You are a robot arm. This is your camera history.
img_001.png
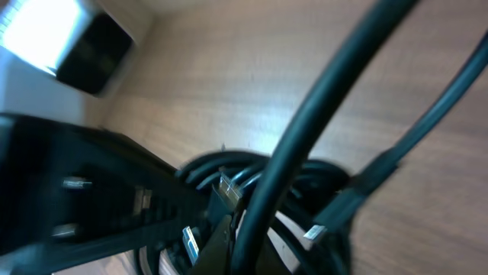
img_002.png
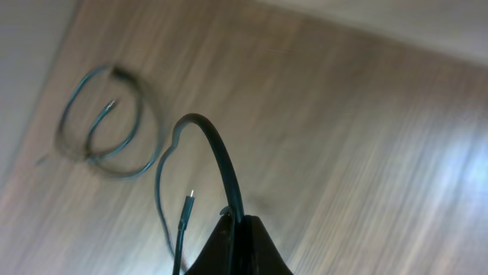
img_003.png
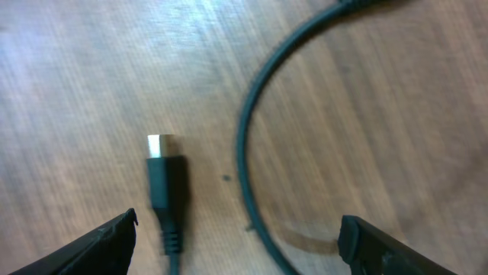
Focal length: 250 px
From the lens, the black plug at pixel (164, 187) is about 10 cm away.
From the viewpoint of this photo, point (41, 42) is 12 cm away.
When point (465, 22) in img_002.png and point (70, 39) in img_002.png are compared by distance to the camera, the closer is point (465, 22) in img_002.png.
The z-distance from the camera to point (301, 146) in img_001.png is 6 cm.
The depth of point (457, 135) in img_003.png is 11 cm.
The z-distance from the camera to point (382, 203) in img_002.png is 29 cm.
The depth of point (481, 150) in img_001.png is 23 cm.
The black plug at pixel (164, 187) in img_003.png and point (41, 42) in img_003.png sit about 10 cm from each other.
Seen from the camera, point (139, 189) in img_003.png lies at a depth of 12 cm.
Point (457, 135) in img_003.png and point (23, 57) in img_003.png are 21 cm apart.
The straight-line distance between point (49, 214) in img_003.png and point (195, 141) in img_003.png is 8 cm.
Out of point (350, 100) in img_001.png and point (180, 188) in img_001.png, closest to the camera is point (180, 188) in img_001.png.
